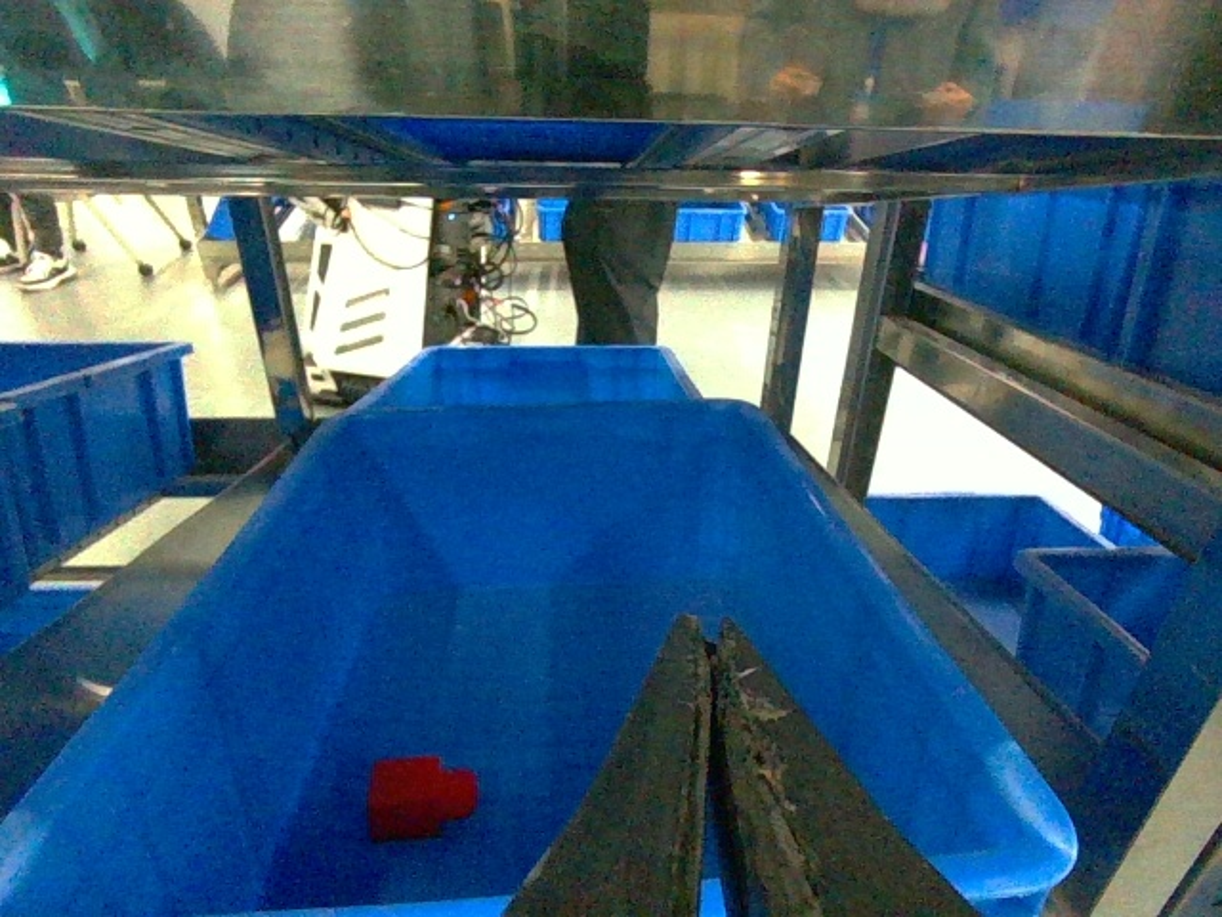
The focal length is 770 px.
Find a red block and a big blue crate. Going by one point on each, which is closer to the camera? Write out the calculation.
Red block: at (422, 795), depth ≈ 40.9 cm
Big blue crate: at (917, 767), depth ≈ 30.2 cm
Compare the depths: 30.2 < 40.9
Answer: big blue crate
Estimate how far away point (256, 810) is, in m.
0.378
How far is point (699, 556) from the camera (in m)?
0.656
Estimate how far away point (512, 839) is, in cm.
42.7
